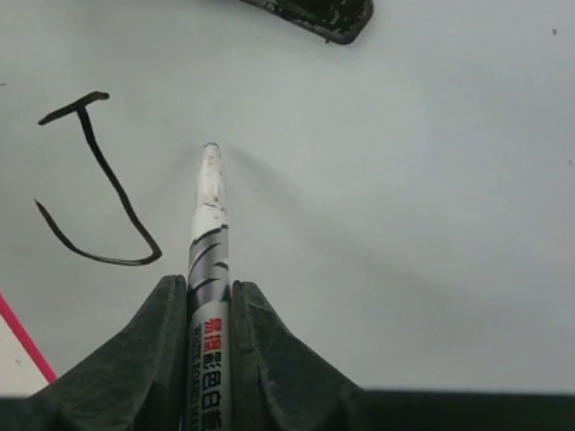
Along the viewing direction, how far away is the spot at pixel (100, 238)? 8.7 in
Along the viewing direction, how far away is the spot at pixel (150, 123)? 7.5 in
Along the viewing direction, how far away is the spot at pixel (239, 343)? 4.0 in
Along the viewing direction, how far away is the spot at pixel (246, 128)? 7.6 in
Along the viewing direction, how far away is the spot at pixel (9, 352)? 15.4 in
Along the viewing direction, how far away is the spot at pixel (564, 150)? 8.2 in
